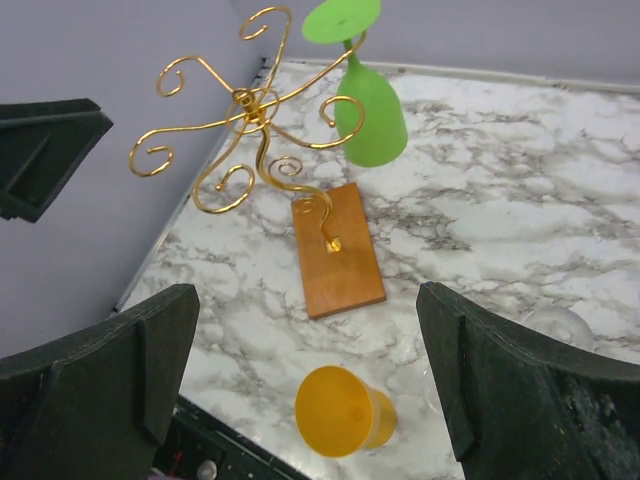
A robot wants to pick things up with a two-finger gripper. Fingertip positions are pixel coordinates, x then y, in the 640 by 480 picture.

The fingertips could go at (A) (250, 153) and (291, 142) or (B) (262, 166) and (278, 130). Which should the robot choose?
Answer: B

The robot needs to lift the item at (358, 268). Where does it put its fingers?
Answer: [[274, 165], [277, 128]]

